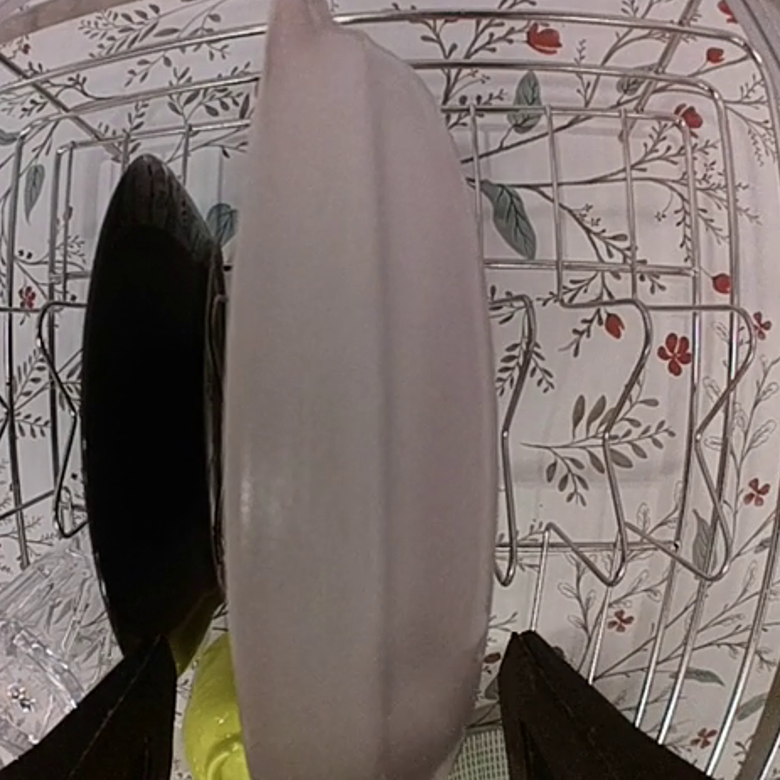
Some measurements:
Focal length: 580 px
**Is the lime bowl at (218,730) within a radius of 10 cm around the gripper fingertips?
[A] Yes
[B] No**
B

**Under 10 cm from my fingertips to the dark plate at (150,410)?
[A] No
[B] Yes**
B

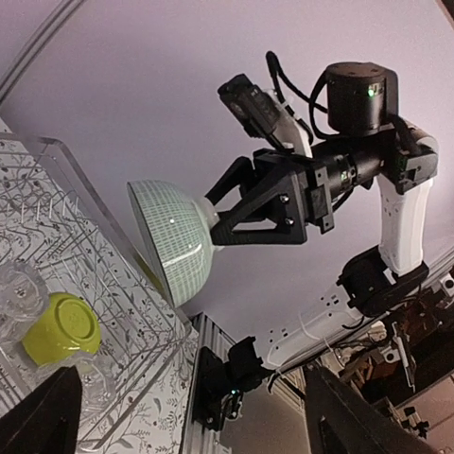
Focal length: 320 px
**Is the bowl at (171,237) within a radius of 31 cm around the gripper fingertips?
[A] Yes
[B] No**
A

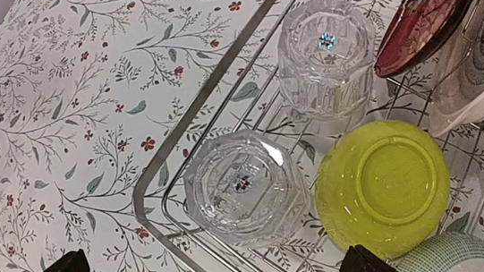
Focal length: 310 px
**Is the lime-green bowl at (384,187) within a radius of 20 cm around the gripper fingertips?
[A] No
[B] Yes**
B

